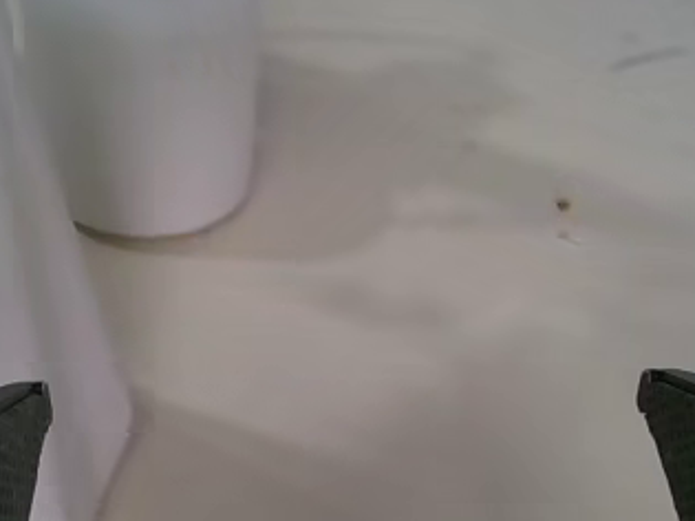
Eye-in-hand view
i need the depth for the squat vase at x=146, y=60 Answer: The camera is 9.5 in from the squat vase at x=146, y=60.
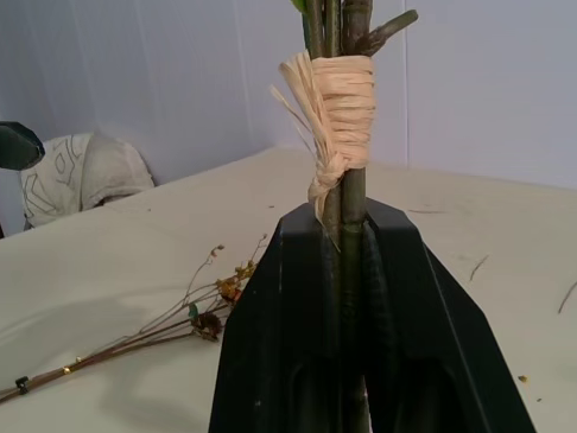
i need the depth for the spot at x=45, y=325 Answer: The camera is 17.0 in from the spot at x=45, y=325.
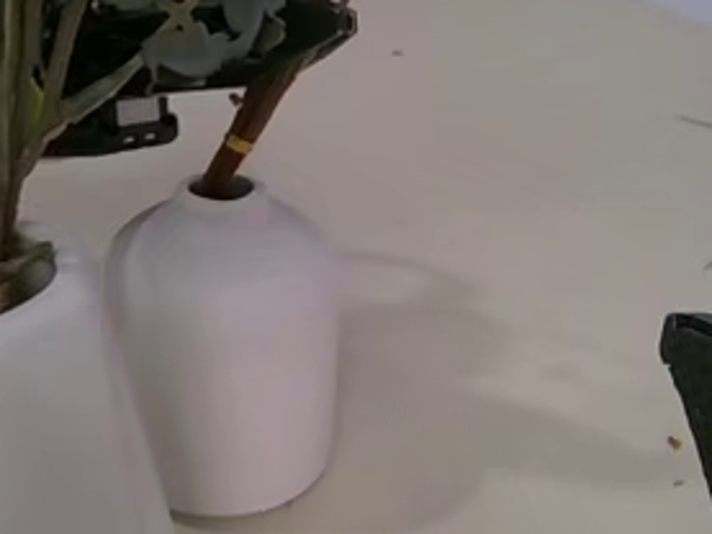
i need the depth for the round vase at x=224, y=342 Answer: The camera is 10.8 in from the round vase at x=224, y=342.
